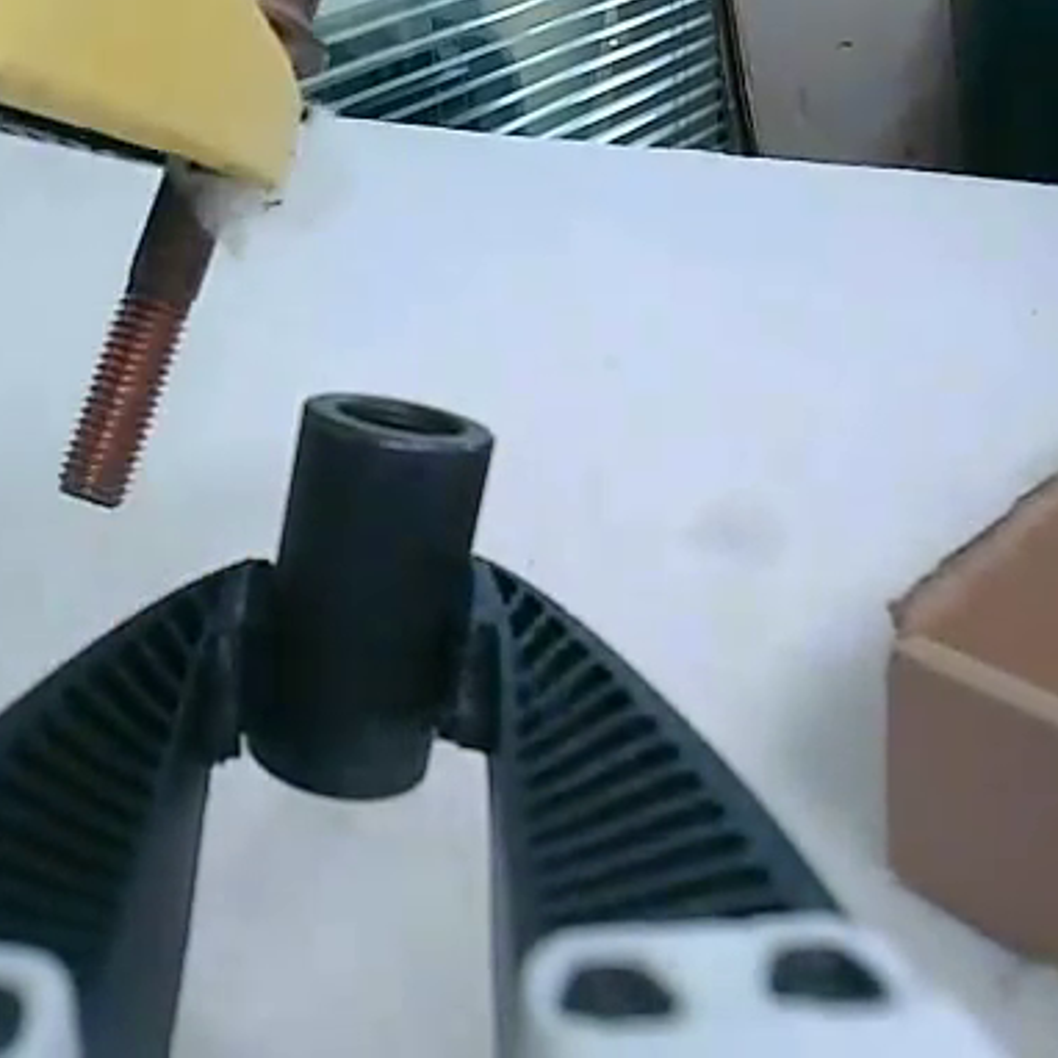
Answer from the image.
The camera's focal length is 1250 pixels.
distance camera to the short black threaded sleeve: 5 inches
